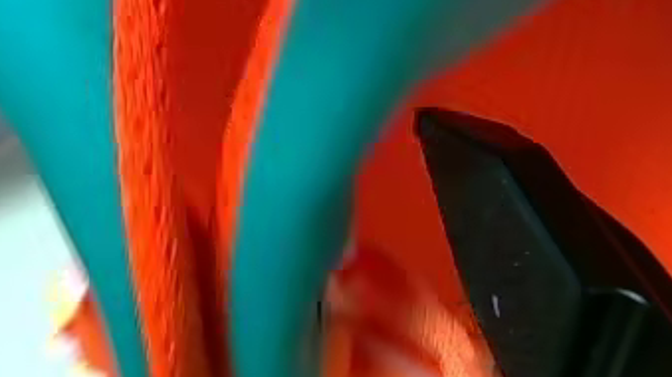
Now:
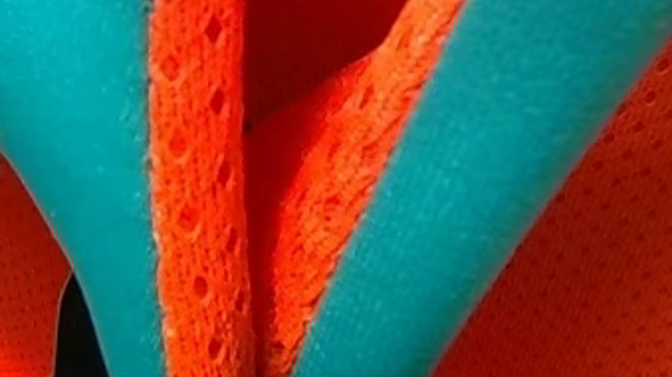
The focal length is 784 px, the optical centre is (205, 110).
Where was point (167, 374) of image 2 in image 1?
moved
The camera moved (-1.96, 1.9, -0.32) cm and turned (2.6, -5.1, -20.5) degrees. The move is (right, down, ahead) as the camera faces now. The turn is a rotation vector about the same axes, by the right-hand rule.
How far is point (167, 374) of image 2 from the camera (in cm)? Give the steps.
Match in image 1: it moved, so can't triangulate
Depth ≈ 7.9 cm
